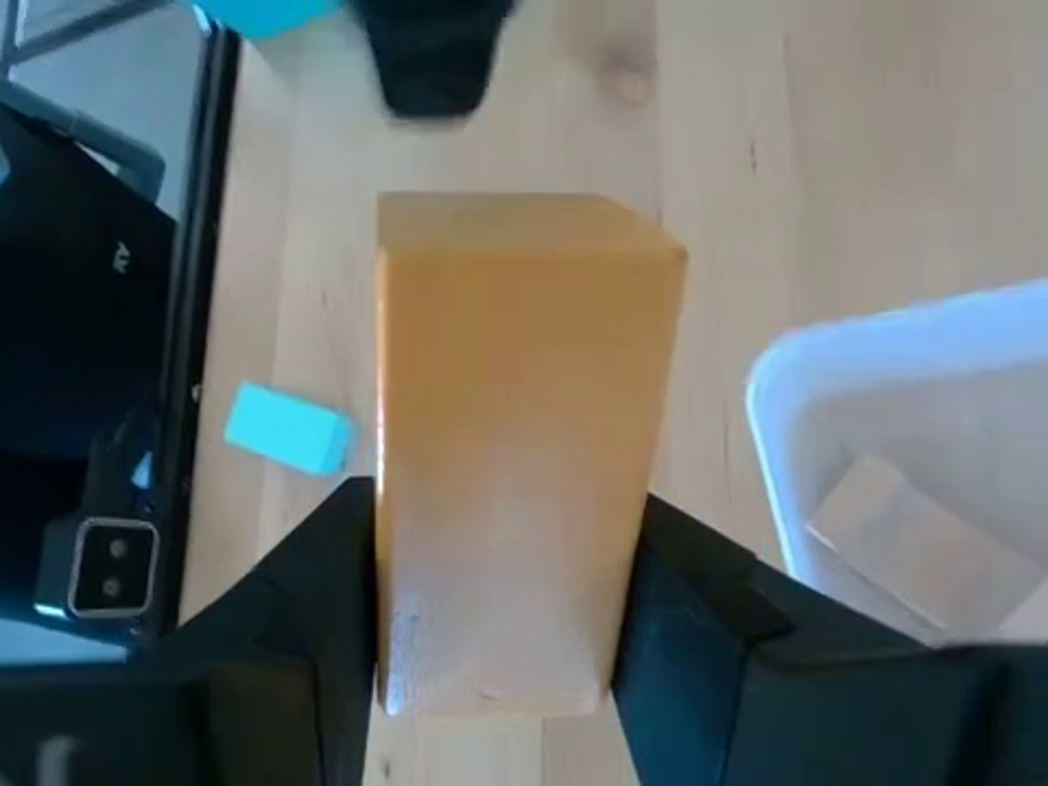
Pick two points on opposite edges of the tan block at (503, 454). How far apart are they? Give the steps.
True size: about 2.5 cm
Opposite edges: (380, 454), (653, 454)
Size in the image = 653 - 380 = 273 px
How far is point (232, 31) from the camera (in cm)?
42.7
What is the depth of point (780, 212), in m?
0.26
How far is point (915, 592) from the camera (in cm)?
19.9
